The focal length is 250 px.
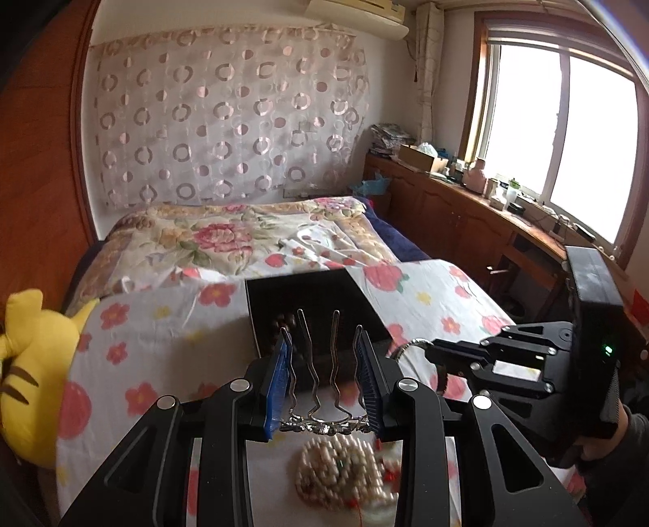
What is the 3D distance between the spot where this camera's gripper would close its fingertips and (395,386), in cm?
5.8

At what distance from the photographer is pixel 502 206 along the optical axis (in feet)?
3.805

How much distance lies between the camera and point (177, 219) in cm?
105.7

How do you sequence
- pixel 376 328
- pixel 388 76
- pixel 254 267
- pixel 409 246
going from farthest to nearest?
pixel 388 76
pixel 409 246
pixel 254 267
pixel 376 328

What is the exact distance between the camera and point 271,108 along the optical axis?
62.16 inches

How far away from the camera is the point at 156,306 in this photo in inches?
11.56

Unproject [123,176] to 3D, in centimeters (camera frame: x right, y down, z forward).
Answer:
(-157.8, -78.2, 136.9)

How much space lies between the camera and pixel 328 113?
1742 millimetres

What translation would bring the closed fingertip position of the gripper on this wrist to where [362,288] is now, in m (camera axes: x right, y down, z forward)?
(0.060, -0.015, 0.251)

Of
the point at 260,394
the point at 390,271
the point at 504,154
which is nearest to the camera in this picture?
the point at 260,394

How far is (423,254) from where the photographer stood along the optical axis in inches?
42.11

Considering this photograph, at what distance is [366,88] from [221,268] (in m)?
1.970

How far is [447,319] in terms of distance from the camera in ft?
1.125

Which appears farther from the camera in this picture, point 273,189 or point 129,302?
point 273,189

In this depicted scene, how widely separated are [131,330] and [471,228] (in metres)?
1.566

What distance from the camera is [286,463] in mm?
169

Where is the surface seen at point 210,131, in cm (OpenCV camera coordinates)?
(-85.4, -108.7, 150.8)

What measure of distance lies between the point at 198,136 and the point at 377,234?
4.944ft

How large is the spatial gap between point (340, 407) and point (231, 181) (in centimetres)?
198.1

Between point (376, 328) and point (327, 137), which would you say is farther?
point (327, 137)

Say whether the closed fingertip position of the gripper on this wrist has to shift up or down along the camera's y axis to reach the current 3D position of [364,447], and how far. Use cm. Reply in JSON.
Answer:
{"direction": "down", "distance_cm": 11.3}

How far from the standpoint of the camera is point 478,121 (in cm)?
141.7

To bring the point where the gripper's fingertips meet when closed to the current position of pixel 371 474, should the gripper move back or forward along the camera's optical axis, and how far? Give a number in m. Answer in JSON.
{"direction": "forward", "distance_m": 0.020}

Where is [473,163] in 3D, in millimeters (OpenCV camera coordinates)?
(1033, -778, 1374)

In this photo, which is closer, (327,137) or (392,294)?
(392,294)

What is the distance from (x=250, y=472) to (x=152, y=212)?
4.235ft

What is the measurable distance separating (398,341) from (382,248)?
0.810 m
